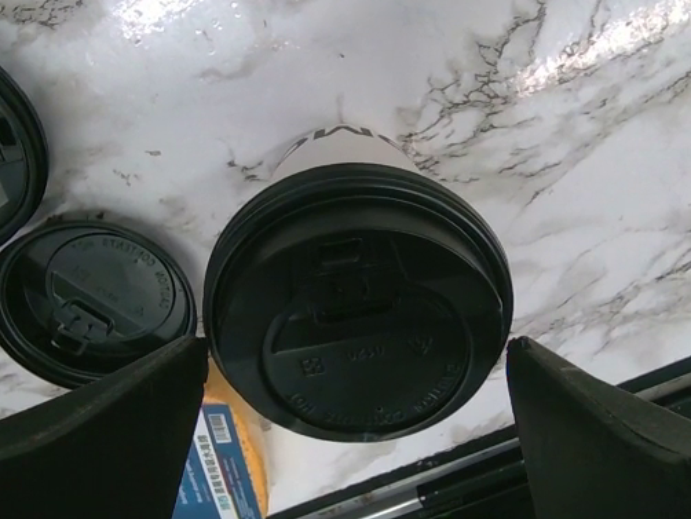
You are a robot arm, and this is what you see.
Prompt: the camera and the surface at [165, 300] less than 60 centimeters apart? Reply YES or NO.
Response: YES

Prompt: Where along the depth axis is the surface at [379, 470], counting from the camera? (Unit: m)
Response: 0.346 meters

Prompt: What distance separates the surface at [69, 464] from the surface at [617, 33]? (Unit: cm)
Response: 24.8 centimeters

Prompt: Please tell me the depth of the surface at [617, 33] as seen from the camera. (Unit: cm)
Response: 22.5 centimeters

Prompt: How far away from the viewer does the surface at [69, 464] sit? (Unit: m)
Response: 0.085 meters

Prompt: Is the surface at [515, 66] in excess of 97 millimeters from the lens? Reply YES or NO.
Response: YES

